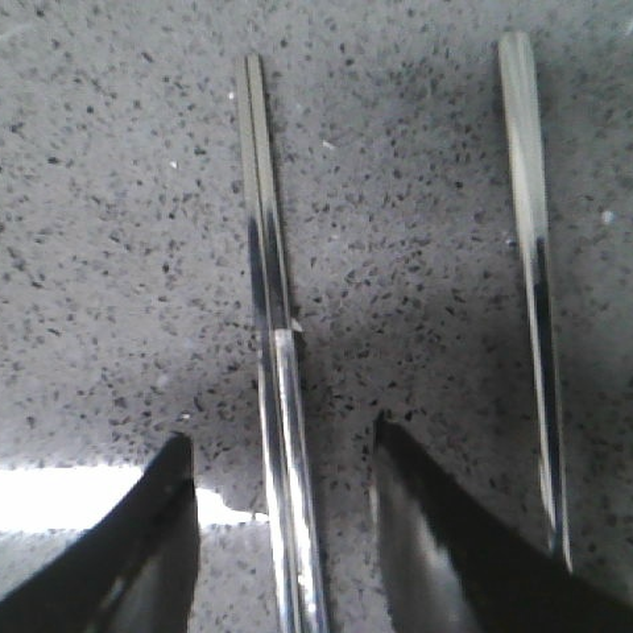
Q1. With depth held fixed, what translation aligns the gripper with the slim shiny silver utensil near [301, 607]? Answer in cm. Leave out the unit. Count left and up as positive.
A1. -0.4, -6.3

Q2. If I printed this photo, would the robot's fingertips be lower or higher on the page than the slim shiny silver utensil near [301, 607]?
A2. higher

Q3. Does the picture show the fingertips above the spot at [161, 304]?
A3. no

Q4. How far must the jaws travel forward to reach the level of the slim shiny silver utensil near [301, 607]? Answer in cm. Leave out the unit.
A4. 3.3

